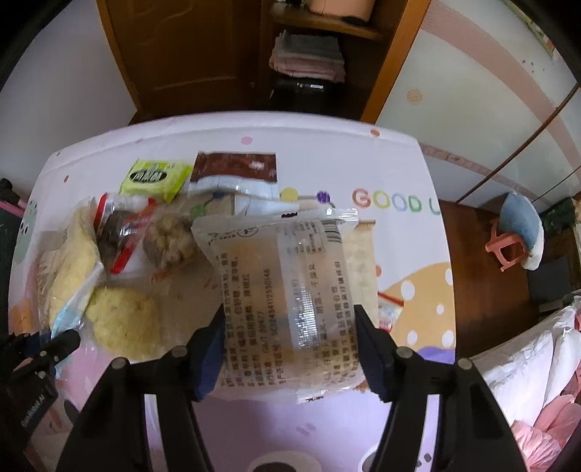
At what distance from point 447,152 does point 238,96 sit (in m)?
1.170

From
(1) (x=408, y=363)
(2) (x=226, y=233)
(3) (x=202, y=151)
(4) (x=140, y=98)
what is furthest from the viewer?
(4) (x=140, y=98)

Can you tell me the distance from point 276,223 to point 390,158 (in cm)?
18.7

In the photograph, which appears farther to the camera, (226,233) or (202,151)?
(202,151)

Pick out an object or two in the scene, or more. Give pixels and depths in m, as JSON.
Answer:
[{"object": "barcode", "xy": [333, 232], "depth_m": 0.120}]

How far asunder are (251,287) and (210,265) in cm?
8.5

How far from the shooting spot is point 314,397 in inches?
3.83

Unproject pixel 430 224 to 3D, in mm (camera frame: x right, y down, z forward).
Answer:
(150, -27, 203)

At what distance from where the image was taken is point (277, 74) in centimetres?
65.9

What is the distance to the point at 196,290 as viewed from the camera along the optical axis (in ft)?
0.546

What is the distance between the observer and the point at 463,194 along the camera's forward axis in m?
0.939

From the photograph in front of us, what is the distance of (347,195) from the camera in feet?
0.666

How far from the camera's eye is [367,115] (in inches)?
22.18

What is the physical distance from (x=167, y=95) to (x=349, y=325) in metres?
1.571

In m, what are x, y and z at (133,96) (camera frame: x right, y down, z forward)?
(-1.025, -0.994, 0.898)

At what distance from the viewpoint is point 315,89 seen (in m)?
0.694

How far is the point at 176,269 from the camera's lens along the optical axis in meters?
0.147

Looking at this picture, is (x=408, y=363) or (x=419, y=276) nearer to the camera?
(x=408, y=363)
